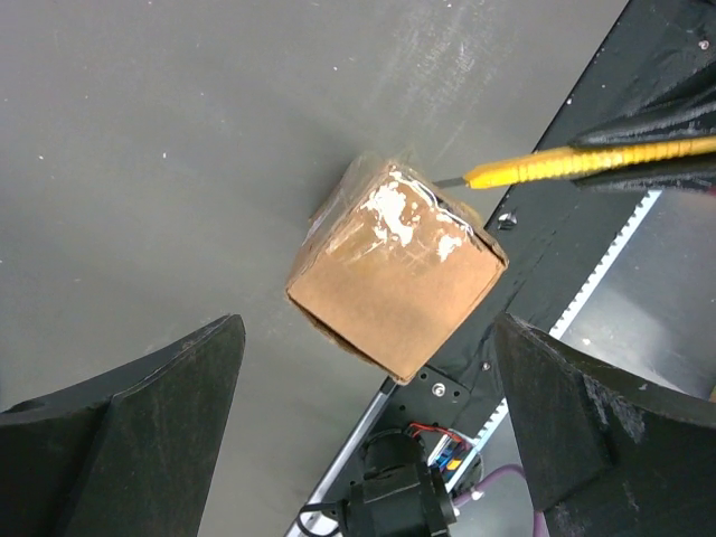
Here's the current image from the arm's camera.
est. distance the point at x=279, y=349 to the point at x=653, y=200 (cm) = 39
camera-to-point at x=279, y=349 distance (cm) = 43
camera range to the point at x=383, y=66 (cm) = 38
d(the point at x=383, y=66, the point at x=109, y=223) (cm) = 29
